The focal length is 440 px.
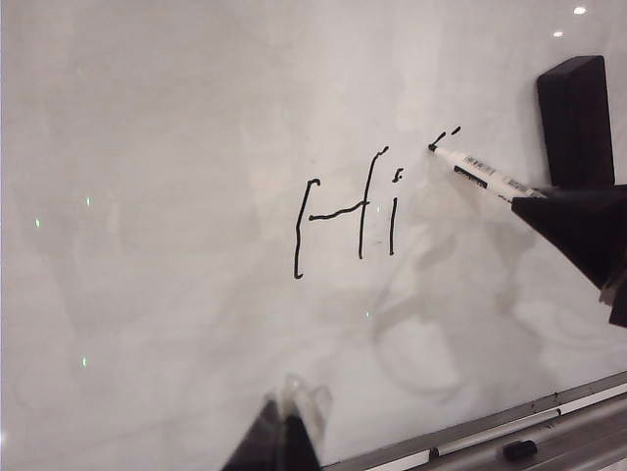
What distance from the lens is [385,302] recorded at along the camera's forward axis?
0.378 metres

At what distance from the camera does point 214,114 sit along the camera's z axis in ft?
0.908

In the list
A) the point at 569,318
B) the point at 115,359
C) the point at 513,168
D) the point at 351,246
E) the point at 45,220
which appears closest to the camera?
the point at 45,220

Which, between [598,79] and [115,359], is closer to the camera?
[115,359]

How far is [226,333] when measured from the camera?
32.4 cm

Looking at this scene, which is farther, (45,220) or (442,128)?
(442,128)

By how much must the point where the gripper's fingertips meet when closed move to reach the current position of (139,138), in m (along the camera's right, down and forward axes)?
(-0.098, -0.096, 0.168)

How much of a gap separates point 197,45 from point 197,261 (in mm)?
134

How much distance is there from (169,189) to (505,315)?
0.343m

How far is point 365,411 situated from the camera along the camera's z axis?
40.6 cm

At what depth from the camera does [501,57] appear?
355 millimetres

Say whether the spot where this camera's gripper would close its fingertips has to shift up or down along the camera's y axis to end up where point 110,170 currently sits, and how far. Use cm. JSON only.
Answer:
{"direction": "up", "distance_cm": 7.7}

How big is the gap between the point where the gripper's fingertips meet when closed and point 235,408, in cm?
27.4

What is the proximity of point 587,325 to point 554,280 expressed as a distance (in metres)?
0.097

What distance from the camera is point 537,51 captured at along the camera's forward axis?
0.369 meters

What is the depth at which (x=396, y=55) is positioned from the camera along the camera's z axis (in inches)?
12.47

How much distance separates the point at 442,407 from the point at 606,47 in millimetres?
371

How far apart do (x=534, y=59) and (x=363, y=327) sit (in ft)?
0.864

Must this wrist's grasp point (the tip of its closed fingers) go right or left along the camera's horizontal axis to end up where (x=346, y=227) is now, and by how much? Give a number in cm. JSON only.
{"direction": "right", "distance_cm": 2.8}

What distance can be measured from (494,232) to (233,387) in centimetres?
26.3

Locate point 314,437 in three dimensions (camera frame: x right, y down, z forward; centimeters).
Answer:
(-0.6, 17.5, 39.0)

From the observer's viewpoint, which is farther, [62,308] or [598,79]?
[598,79]

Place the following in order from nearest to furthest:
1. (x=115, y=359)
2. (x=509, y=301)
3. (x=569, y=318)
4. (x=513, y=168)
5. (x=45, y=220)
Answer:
(x=45, y=220) → (x=115, y=359) → (x=513, y=168) → (x=509, y=301) → (x=569, y=318)

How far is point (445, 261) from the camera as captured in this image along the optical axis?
0.393 metres

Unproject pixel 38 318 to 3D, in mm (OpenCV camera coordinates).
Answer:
(-170, 49, 269)

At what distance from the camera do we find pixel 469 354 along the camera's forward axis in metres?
0.443

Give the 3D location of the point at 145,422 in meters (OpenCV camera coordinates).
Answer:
(-0.125, 0.132, 0.317)
